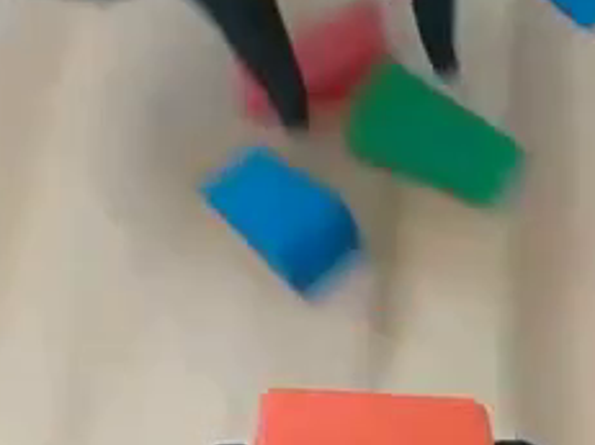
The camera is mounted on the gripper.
### How long is the green block seen at (418,135) in actual size?
A: 6 cm
B: 4 cm
A

### What's the z-distance of the green block seen at (418,135) from the camera?
A: 31 cm
B: 8 cm
C: 4 cm
D: 16 cm
A

### Say how far the red block seen at (338,47) is from the green block seen at (418,135).
A: 5 cm
B: 7 cm
A

